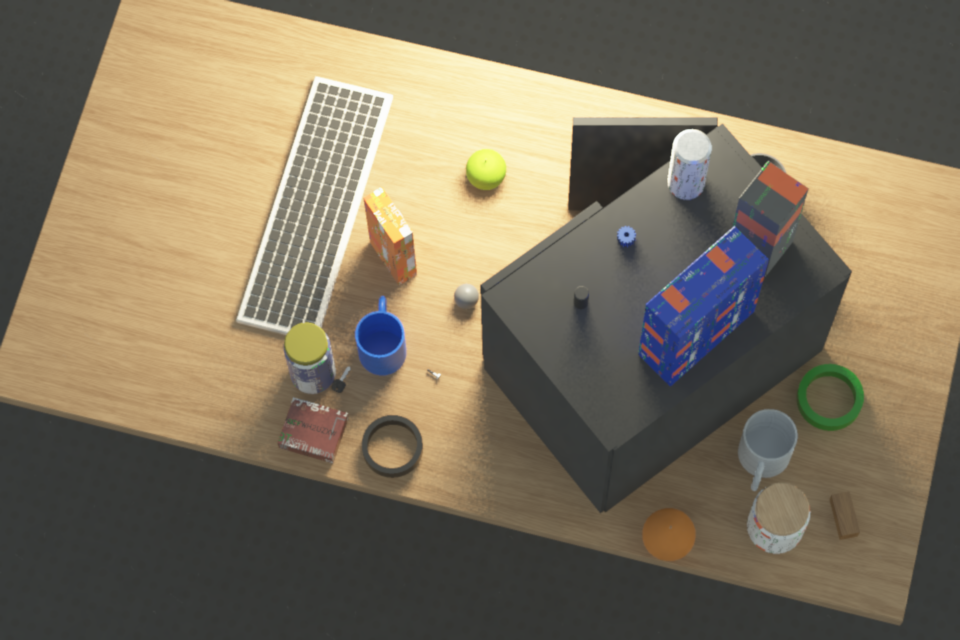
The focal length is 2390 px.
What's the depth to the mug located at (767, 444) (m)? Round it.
3.6
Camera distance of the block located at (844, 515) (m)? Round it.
3.6
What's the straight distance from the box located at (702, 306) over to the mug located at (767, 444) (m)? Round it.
0.5
